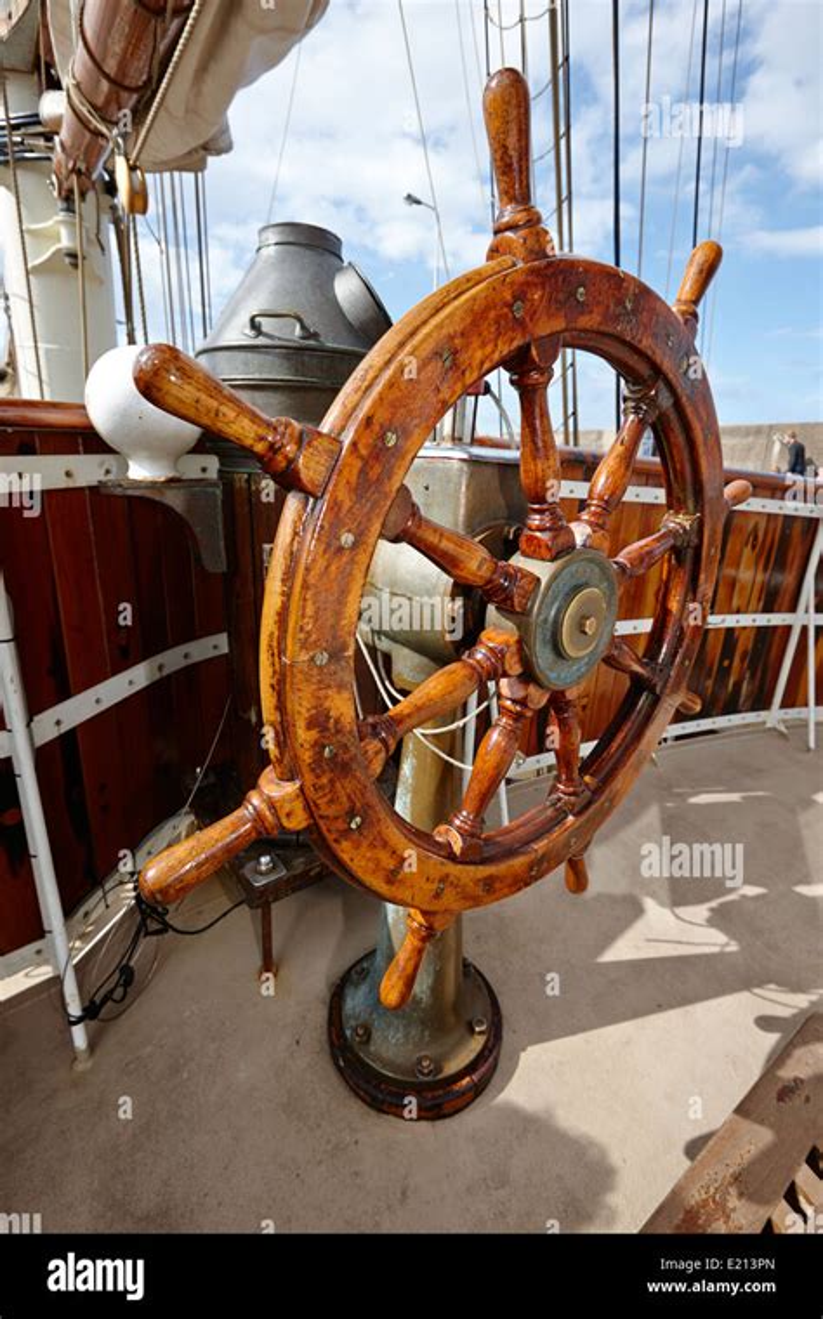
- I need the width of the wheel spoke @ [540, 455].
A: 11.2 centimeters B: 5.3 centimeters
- B
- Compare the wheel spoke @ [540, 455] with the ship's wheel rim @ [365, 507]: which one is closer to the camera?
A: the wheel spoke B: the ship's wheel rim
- B
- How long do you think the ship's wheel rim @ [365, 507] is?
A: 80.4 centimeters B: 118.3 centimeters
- A
